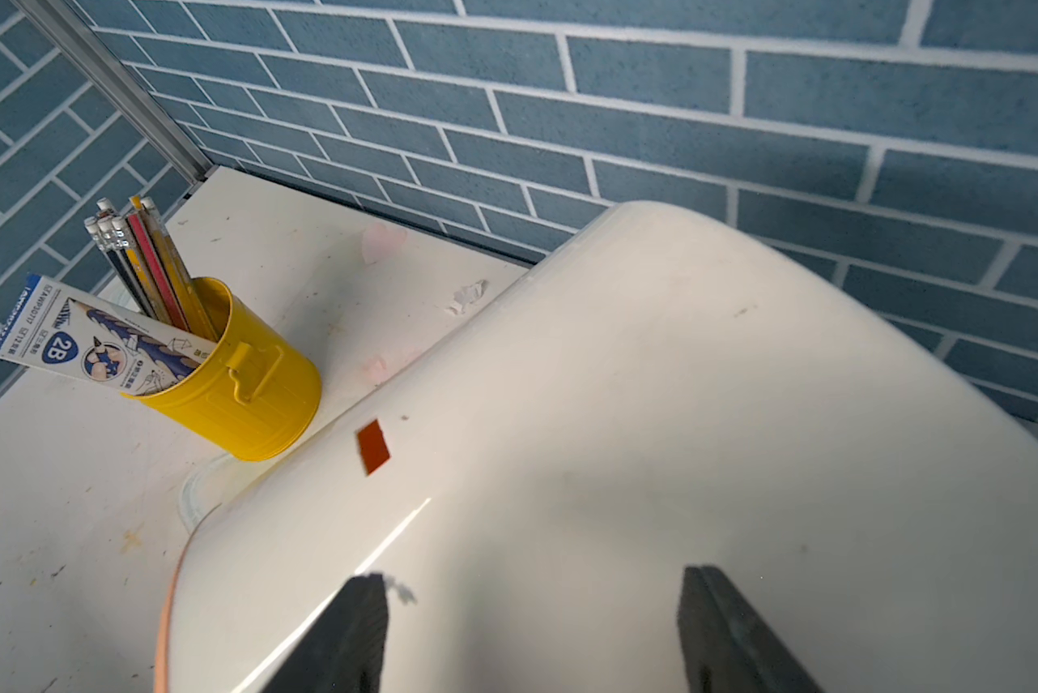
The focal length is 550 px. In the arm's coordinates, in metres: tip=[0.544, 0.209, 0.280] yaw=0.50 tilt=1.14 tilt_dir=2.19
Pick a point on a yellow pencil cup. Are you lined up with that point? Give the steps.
Yellow pencil cup: pixel (248, 399)
Spot straight below the gripper: (541, 610)
Gap right in the image ≈ -0.252 m
Gap up in the image ≈ 0.158 m
Image right, in the arm's axes = (cos(yaw), sin(yaw)) = (cos(0.50), sin(0.50)) = (0.878, 0.479)
Image up, in the arm's axes = (-sin(yaw), cos(yaw)) = (-0.479, 0.878)
Move = gap right × image right + gap up × image up = -0.252 × (0.878, 0.479) + 0.158 × (-0.479, 0.878) = (-0.297, 0.018) m
Target = tip + move = (0.544, 0.209) + (-0.297, 0.018) = (0.247, 0.227) m
Distance to move = √((-0.297)² + 0.018²) = 0.298 m
Lined up (within 0.02 m)? 0.298 ≥ 0.02, so no
